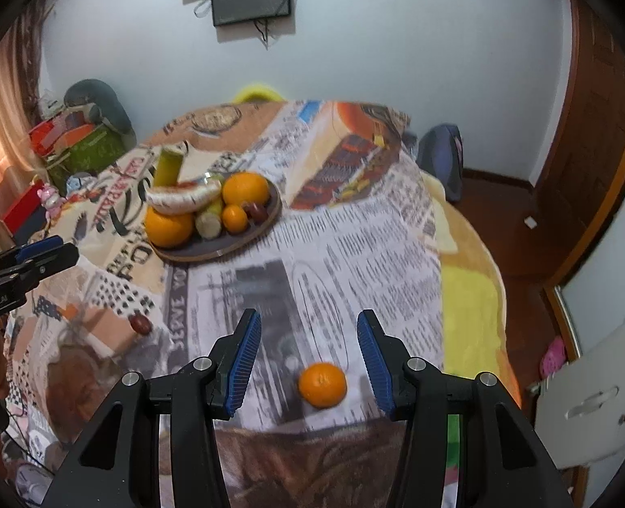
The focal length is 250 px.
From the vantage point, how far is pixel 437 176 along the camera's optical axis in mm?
1204

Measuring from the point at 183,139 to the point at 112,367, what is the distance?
49.8cm

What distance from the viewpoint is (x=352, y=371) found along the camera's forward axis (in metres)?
0.197

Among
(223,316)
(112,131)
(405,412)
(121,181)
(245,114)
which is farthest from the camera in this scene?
(112,131)

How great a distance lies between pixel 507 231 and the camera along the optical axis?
46.08 inches

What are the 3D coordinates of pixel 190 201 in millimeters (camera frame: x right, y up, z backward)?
(-139, 60, -259)

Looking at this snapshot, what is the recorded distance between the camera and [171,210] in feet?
0.819

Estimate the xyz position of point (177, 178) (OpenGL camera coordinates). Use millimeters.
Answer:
(-178, 99, -286)

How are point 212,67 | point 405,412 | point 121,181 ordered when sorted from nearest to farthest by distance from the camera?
point 405,412, point 121,181, point 212,67

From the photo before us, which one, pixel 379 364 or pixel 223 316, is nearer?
pixel 379 364

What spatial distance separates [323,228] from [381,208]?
0.292ft

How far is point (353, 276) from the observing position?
0.871ft

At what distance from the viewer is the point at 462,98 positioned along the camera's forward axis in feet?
3.570

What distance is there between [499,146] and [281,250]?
72.80 inches

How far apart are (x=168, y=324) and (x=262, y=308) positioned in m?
0.100

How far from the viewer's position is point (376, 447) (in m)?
0.154

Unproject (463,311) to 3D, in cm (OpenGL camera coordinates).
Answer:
(17.0, -6.4, -23.9)

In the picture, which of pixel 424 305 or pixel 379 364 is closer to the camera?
pixel 379 364

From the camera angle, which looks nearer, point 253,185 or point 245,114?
point 253,185

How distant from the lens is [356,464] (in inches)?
5.67

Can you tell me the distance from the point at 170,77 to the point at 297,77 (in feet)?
2.464

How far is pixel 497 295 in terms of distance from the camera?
0.909 ft

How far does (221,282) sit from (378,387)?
0.719ft
